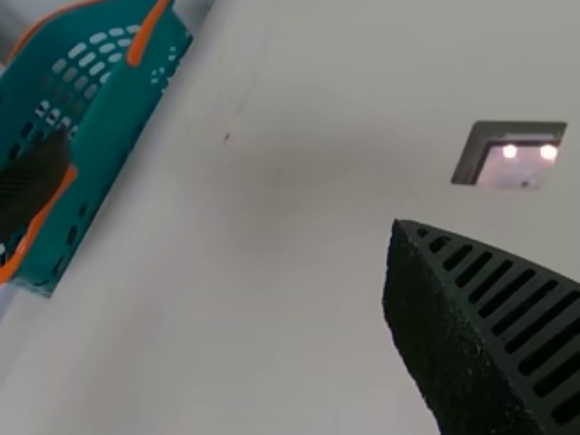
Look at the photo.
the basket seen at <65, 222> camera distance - 680 millimetres
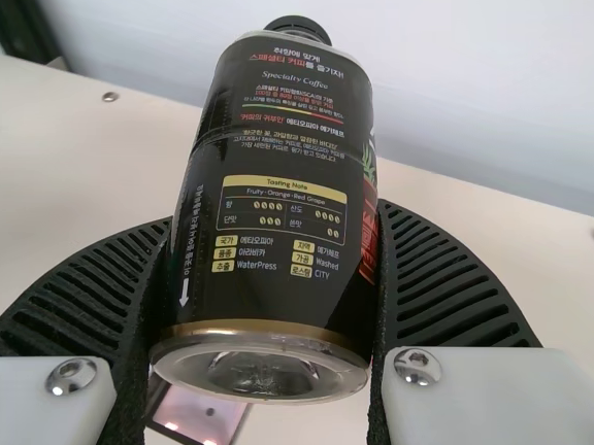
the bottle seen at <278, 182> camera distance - 97 millimetres
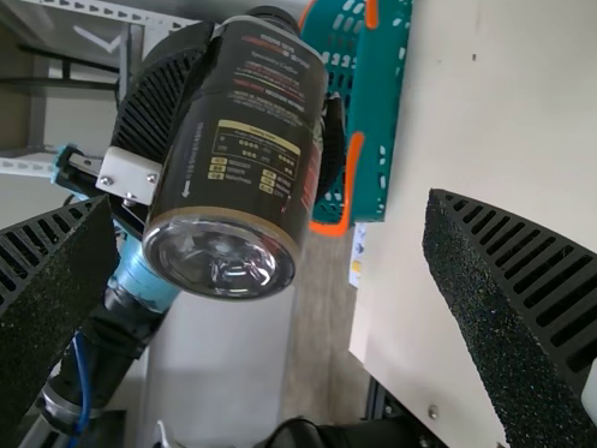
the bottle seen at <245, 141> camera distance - 173 millimetres
